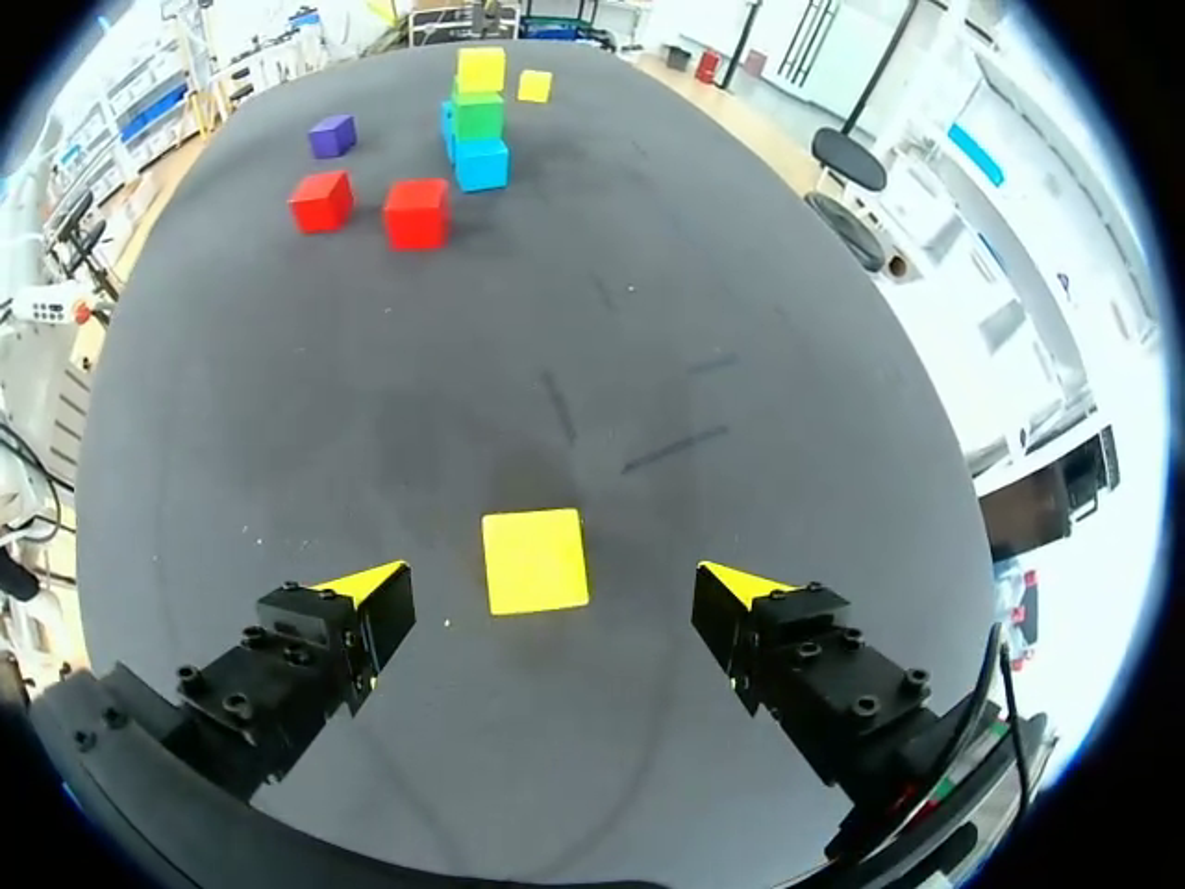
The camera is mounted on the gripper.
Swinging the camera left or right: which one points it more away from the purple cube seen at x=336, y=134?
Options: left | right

right

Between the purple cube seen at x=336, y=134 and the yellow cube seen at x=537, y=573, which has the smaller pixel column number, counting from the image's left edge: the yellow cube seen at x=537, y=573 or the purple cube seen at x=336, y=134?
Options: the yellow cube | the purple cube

the purple cube

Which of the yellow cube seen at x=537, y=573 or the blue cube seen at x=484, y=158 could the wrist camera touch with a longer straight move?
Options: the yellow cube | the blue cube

the blue cube

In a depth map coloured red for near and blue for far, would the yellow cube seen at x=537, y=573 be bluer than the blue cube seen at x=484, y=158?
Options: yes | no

no

